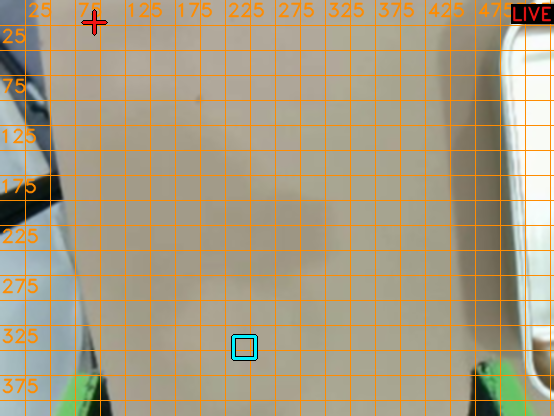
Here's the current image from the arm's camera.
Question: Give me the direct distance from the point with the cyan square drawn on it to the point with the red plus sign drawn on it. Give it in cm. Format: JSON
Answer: {"estimate_cm": 18.0}

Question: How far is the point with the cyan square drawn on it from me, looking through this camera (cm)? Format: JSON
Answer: {"estimate_cm": 33.7}

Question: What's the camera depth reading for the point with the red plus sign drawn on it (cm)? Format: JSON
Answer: {"estimate_cm": 30.5}

